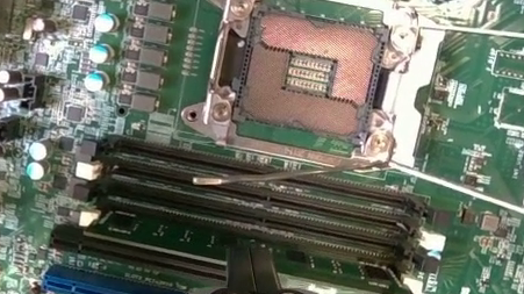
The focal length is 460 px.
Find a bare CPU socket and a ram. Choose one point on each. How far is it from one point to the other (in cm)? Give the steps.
Bare CPU socket: at (309, 73), depth ≈ 20.2 cm
Ram: at (361, 274), depth ≈ 19.1 cm
Difference in the image plane ≈ 8.7 cm
Depth difference = 20.2 - 19.1 = 1.1 cm
Total distance = √(difference in the image plane² + depth difference²) = √(8.7² + 1.1²) = 8.8 cm
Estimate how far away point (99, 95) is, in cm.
21.1
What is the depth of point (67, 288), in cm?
20.8
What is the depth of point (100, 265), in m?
0.218
